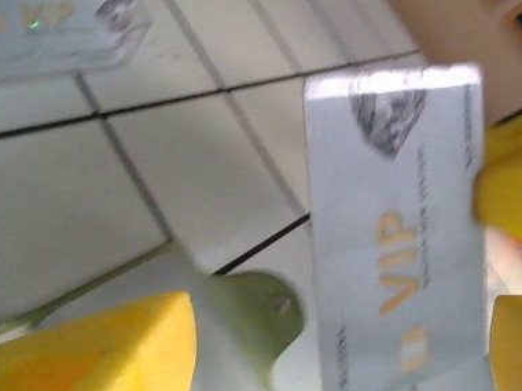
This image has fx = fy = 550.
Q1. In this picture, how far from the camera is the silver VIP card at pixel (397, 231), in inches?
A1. 5.6

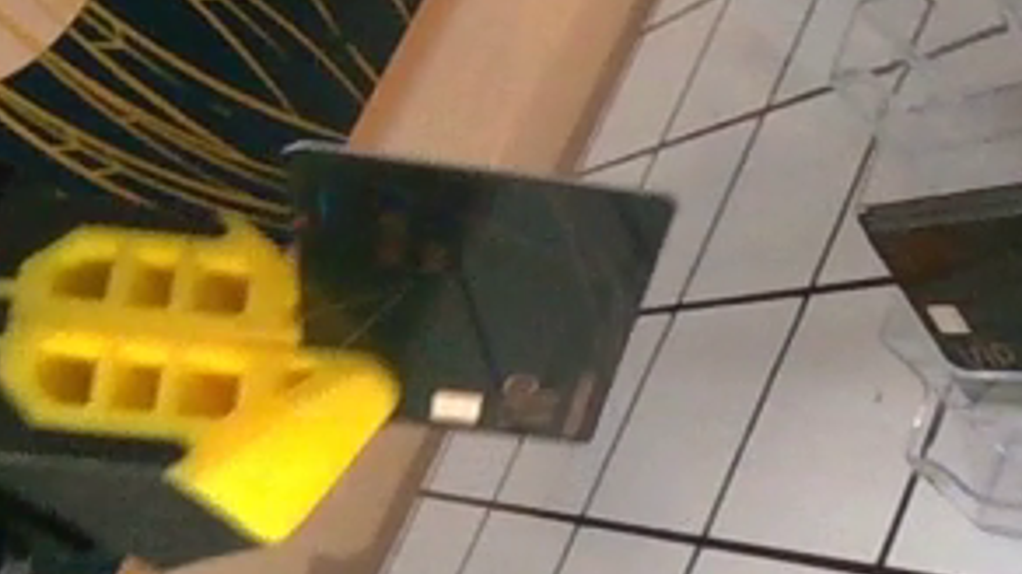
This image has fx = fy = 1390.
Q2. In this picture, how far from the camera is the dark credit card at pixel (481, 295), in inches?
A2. 8.3

